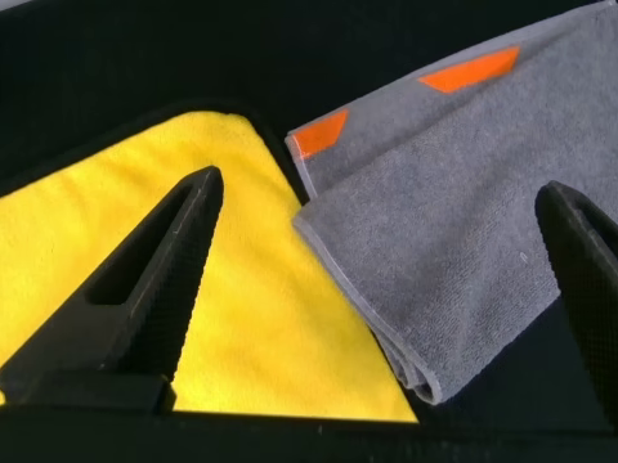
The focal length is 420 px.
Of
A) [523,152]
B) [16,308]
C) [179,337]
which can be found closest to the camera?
[179,337]

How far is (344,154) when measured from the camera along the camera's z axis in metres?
0.279

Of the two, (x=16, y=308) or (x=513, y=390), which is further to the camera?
(x=513, y=390)

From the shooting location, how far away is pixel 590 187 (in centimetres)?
30.5

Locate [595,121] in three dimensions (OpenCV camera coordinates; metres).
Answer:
(0.230, -0.089, 0.318)

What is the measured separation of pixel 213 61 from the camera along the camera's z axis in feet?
0.937

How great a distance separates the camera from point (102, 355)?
0.070 m

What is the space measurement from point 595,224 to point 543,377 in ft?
0.731

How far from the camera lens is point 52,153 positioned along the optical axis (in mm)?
259

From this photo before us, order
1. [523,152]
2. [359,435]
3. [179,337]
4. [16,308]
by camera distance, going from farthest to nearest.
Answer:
[523,152] → [16,308] → [179,337] → [359,435]

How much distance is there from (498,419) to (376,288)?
121 millimetres

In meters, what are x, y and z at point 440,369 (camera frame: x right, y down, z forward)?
(0.083, 0.087, 0.255)

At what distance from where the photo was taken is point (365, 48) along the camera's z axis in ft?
0.995

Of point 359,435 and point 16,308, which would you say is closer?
point 359,435

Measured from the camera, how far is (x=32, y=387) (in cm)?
6.5

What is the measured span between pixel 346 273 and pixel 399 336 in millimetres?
50

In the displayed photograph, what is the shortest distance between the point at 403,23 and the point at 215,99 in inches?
6.16

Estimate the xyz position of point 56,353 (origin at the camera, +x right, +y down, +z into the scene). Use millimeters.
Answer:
(-41, 20, 70)

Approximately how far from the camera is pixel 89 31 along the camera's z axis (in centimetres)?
27.9

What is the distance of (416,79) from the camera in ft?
0.982

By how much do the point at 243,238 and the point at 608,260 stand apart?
0.666ft

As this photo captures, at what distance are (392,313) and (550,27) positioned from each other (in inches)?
10.82

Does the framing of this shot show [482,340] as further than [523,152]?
No
